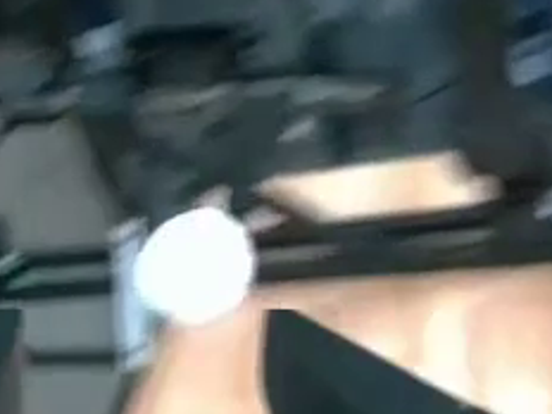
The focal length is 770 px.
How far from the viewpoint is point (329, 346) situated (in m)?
0.095

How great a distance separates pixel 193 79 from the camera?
1.055 feet

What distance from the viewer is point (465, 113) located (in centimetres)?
68.4

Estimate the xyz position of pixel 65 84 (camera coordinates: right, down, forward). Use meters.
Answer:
(-0.090, -0.053, 0.323)

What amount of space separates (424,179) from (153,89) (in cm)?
63.1

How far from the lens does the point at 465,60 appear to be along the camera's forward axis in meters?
0.650

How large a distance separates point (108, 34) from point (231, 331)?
54.3 cm

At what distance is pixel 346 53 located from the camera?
13.07 inches

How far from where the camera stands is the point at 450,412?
79 mm

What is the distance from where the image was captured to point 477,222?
818 millimetres

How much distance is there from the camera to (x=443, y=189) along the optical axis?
0.899 m

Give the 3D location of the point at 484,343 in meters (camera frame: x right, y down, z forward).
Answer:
(0.171, 0.117, 0.720)

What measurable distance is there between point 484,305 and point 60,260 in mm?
499

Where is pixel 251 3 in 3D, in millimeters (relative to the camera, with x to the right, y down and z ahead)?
(-10, -75, 293)

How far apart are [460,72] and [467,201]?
24.1 cm

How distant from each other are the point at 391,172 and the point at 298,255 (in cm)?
16.7

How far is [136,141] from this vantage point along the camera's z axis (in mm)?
325
